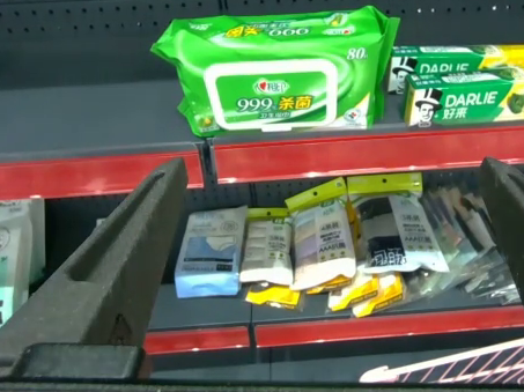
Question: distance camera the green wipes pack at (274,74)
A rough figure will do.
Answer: about 33 centimeters

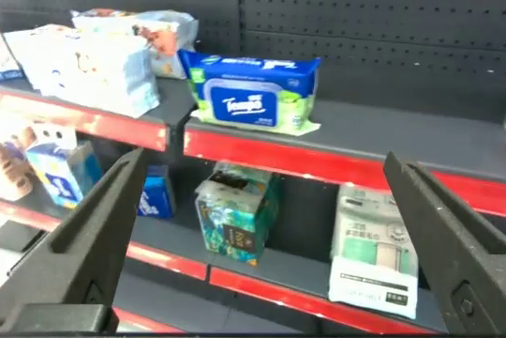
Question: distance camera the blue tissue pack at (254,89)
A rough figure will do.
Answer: about 40 centimeters

